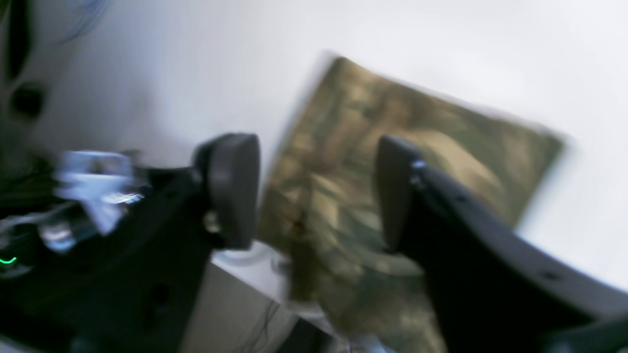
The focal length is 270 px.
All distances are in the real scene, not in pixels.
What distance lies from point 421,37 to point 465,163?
0.125 meters

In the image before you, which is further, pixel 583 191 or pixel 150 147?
pixel 150 147

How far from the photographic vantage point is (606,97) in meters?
0.206

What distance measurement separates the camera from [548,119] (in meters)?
0.222

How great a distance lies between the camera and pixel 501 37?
229 mm

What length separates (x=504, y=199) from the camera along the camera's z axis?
22.7cm

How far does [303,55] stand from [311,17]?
0.040 m

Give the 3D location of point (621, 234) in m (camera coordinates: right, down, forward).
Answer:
(0.243, 0.045, 0.208)

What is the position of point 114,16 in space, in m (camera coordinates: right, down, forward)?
(-0.294, -0.235, 0.390)

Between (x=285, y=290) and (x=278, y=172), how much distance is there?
0.148 m

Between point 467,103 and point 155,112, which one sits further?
point 155,112

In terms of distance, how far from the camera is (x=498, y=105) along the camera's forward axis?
23.4 cm

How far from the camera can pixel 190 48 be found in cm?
34.2

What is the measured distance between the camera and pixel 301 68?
0.291 metres

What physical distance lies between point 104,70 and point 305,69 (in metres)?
0.335

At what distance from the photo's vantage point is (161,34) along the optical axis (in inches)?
14.08

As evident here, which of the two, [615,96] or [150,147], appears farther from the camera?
[150,147]

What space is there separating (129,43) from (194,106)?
5.93 inches

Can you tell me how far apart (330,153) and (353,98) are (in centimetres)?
5.9

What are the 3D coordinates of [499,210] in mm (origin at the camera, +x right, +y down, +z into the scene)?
(156, 29, 226)

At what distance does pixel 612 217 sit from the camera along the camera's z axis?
0.691 feet
